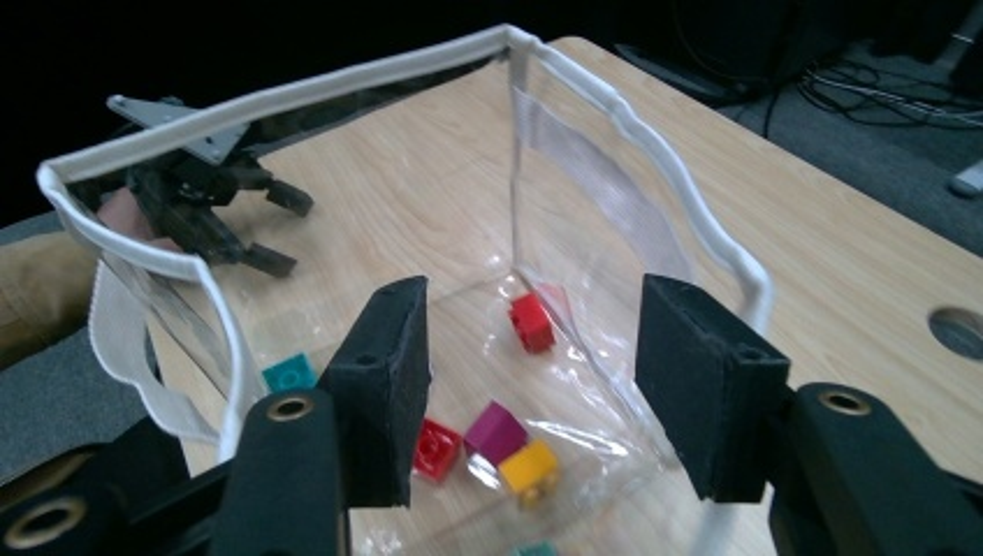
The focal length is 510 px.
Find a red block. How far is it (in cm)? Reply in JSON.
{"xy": [527, 313], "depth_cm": 36.0}
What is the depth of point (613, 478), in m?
0.319
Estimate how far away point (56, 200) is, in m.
0.199
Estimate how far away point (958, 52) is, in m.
1.748
